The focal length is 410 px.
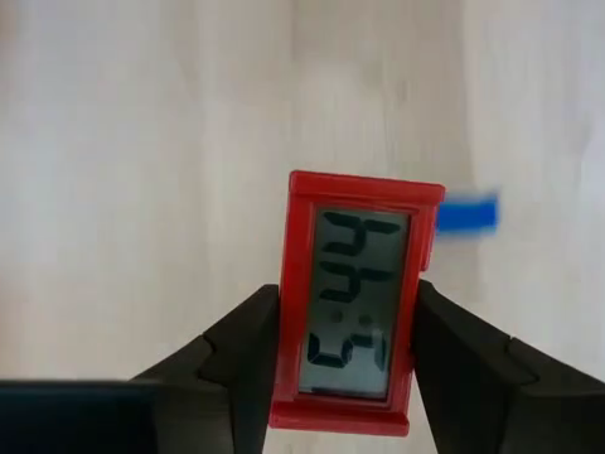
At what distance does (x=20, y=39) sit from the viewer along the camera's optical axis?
0.646 ft

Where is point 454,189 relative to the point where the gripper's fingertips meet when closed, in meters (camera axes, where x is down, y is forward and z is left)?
(-0.039, 0.101, -0.068)

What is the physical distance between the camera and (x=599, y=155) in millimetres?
219

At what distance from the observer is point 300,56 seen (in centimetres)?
20.8

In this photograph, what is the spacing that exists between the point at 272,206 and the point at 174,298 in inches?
2.56

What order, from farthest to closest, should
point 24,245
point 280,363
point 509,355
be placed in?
point 24,245 → point 280,363 → point 509,355

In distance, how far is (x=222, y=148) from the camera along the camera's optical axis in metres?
0.20

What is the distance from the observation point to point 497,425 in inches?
2.42

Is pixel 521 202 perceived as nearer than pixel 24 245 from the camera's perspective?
No

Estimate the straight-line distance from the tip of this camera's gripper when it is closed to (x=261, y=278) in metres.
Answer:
0.10

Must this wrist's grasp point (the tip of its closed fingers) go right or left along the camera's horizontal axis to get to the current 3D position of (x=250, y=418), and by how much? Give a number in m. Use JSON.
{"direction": "left", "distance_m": 0.019}

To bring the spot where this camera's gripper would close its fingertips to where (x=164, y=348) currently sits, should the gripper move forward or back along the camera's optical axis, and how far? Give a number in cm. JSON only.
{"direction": "forward", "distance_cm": 8.5}

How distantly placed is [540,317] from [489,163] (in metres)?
0.09

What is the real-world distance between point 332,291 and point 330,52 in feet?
0.52

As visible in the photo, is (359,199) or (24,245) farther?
(24,245)

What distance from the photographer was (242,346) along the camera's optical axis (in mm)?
70

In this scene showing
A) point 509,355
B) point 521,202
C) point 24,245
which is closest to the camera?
point 509,355

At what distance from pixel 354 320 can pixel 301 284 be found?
14 mm

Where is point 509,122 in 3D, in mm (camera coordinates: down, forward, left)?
(-55, 215, -110)

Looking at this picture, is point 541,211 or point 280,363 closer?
point 280,363

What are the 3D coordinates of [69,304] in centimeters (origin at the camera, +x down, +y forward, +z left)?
(3.7, 19.2, 11.0)

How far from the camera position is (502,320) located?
209mm

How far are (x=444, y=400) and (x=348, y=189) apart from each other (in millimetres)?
46

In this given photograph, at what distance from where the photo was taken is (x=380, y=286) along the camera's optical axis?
8.9 centimetres

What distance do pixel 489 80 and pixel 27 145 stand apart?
0.24 m

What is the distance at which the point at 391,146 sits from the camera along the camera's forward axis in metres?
0.21

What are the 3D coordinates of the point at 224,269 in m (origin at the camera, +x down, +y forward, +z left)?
(0.021, 0.199, 0.038)
